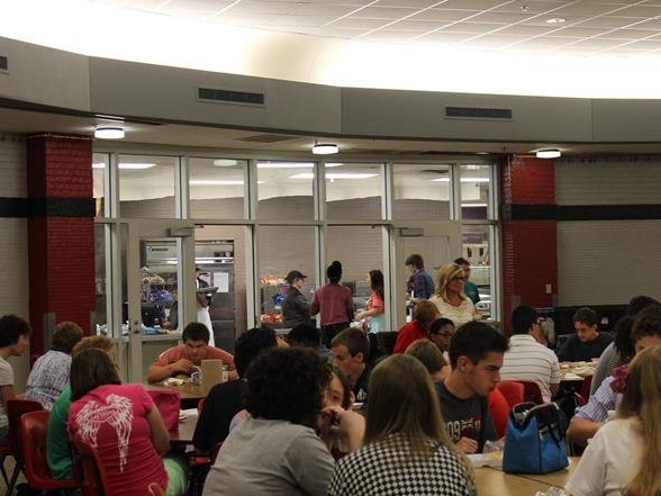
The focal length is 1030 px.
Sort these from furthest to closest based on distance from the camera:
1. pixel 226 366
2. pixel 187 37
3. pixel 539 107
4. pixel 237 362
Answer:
pixel 539 107
pixel 187 37
pixel 226 366
pixel 237 362

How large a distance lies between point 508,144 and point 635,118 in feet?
5.36

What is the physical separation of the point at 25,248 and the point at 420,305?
193 inches

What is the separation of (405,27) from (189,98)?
2329 millimetres

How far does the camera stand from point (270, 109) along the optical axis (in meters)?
10.8

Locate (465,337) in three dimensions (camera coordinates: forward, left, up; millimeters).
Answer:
(4625, -605, -402)

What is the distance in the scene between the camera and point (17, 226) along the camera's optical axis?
10913mm

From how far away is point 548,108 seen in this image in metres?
12.7

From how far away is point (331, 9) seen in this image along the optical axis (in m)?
9.68

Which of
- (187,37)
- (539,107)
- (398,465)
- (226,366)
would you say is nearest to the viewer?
(398,465)

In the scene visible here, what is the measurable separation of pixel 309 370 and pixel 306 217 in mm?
9859

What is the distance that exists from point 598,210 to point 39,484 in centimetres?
1057

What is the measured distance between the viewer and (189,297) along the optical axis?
484 inches

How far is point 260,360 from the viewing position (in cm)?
343

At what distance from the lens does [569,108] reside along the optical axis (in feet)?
41.9

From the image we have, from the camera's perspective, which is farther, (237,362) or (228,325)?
(228,325)

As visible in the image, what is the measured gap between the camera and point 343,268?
44.2 feet

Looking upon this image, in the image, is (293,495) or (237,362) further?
(237,362)

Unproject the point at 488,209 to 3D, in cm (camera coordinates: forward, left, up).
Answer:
(1436, -219, 53)

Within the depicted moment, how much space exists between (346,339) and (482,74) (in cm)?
717

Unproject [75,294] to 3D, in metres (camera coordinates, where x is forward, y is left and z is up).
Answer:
(11.01, 2.72, -0.49)

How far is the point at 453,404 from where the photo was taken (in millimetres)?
4706

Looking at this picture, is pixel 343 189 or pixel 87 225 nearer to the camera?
pixel 87 225
